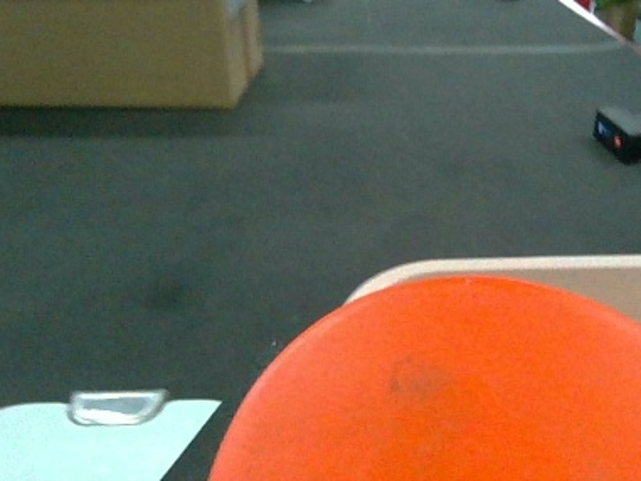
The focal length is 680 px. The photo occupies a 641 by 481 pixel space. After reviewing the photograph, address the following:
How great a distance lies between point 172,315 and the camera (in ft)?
2.040

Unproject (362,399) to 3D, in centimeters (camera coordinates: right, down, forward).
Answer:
(0.4, 1.6, 6.9)

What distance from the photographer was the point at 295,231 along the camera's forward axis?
74.1 cm

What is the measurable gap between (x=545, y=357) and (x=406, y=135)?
92.0 centimetres

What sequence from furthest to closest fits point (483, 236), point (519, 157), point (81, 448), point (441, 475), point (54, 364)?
point (519, 157)
point (483, 236)
point (54, 364)
point (81, 448)
point (441, 475)

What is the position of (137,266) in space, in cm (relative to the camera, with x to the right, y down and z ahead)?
(-18.2, 2.5, 69.3)

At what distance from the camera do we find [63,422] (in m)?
0.487

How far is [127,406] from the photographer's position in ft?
1.626

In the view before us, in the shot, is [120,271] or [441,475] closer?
[441,475]

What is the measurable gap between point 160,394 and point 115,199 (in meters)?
0.382

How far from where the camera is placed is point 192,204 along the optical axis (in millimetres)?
805

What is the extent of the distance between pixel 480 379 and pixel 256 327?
1.773 ft

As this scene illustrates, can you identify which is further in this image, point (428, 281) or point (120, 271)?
point (120, 271)

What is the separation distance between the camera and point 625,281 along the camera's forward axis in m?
0.368

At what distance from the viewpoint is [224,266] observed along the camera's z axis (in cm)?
68.5

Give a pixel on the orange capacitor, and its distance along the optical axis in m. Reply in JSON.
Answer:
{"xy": [512, 458], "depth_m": 0.063}

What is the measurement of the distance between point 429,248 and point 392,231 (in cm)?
5.1

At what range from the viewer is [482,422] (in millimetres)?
66
